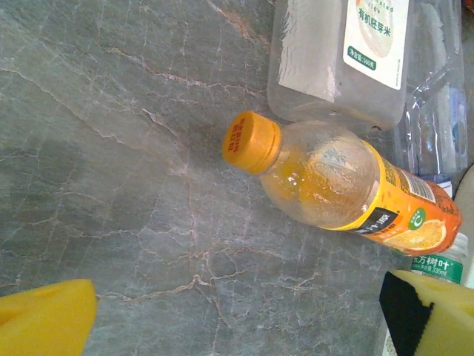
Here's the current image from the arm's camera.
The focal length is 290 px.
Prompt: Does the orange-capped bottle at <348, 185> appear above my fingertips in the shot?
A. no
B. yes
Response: B.

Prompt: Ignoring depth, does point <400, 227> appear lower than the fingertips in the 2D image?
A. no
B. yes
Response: A.

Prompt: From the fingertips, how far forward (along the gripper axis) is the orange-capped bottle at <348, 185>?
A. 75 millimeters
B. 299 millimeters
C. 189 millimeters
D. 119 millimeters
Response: A.

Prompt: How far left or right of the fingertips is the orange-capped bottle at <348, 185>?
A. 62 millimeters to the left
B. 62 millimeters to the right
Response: B.

